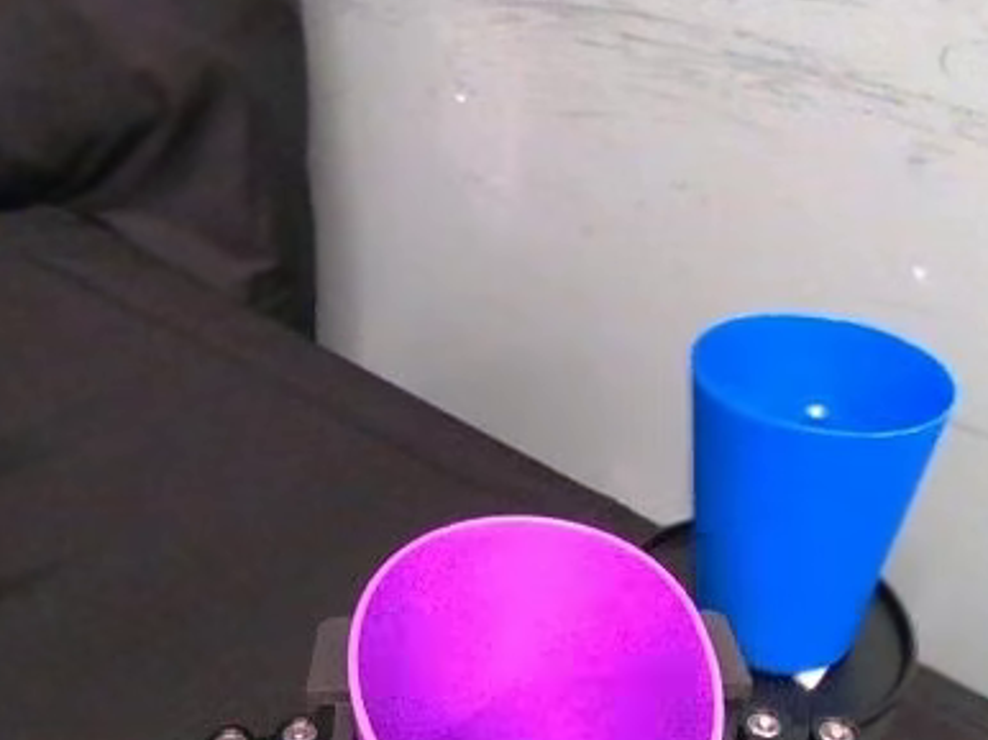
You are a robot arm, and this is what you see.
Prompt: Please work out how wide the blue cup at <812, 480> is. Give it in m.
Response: The blue cup at <812, 480> is roughly 0.052 metres across.

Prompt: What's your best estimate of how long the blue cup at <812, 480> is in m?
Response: Judging from the image, the blue cup at <812, 480> is about 0.094 metres long.

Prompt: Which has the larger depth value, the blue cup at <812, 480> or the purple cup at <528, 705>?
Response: Comparing the blue cup at <812, 480> with the purple cup at <528, 705>, the object at greater depth is the blue cup.

